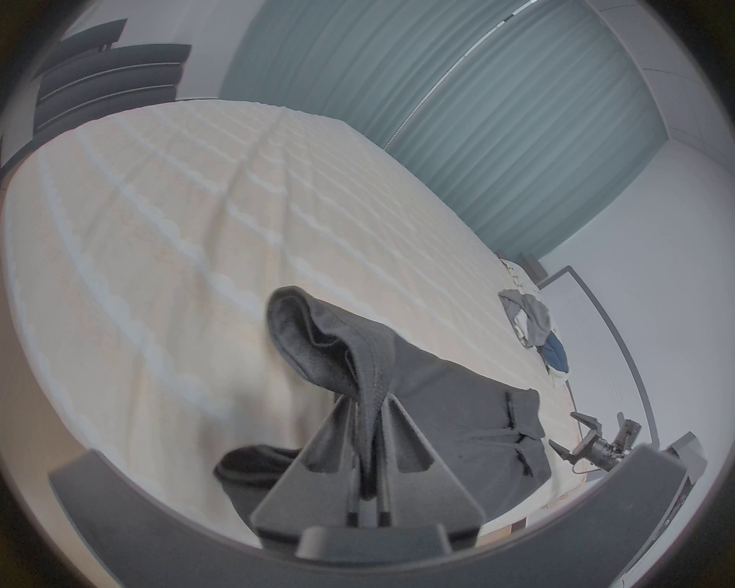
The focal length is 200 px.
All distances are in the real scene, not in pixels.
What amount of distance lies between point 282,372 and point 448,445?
0.569 feet

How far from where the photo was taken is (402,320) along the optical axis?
24.6cm

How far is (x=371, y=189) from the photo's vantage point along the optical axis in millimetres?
450

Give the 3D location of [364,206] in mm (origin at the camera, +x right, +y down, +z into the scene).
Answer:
(-2, -171, 368)

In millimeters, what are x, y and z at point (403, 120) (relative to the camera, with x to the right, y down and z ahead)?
(264, -1212, 1090)

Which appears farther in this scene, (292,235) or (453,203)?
(453,203)

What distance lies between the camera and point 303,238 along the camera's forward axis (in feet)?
0.73

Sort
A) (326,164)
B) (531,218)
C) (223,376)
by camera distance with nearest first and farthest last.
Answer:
(223,376) < (326,164) < (531,218)

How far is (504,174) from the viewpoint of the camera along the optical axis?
1.17 metres

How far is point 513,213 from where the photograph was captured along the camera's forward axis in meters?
1.34

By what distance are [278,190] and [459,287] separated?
1.326ft

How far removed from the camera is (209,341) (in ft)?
0.37

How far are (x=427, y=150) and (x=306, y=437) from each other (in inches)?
64.62

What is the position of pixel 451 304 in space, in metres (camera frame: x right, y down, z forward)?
(0.161, 0.018, 0.358)

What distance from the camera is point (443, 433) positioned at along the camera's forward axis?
0.17 metres

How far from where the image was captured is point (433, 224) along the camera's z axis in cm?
60.5

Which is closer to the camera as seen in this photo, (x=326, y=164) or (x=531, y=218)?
(x=326, y=164)

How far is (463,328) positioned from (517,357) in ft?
0.99

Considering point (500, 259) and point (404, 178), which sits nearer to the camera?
point (404, 178)

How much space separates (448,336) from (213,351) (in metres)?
0.29

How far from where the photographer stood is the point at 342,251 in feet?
0.82

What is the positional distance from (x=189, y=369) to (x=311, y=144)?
52.8 cm

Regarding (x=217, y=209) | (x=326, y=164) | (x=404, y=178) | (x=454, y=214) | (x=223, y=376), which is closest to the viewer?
(x=223, y=376)
